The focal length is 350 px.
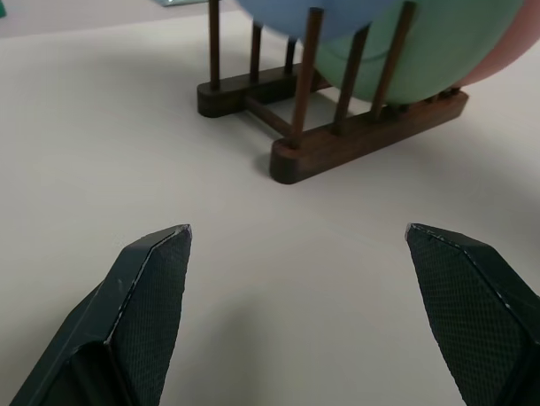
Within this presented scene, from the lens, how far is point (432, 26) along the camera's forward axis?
204 millimetres

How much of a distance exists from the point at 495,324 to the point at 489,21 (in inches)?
7.79

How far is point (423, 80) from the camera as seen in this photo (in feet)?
0.75

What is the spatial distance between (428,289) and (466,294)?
1.8 centimetres

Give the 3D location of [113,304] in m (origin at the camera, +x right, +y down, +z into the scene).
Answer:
(-0.028, 0.018, 0.061)

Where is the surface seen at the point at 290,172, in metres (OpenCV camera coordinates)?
(0.012, -0.018, 0.205)

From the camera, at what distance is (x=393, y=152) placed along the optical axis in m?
0.25

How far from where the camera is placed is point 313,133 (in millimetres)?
225

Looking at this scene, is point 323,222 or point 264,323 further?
point 323,222

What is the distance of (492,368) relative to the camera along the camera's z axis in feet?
0.21

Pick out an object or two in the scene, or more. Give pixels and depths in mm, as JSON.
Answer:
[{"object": "green plate", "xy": [444, 44], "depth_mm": 208}]

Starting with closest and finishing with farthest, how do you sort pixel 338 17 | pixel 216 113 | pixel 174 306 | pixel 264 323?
pixel 174 306
pixel 264 323
pixel 338 17
pixel 216 113

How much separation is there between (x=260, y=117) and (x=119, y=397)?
214 millimetres

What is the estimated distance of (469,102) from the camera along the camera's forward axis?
0.33 metres

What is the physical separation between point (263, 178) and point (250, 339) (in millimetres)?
106

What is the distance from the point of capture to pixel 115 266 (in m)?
0.07

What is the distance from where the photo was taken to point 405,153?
0.25 metres

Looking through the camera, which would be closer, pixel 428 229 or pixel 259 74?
pixel 428 229
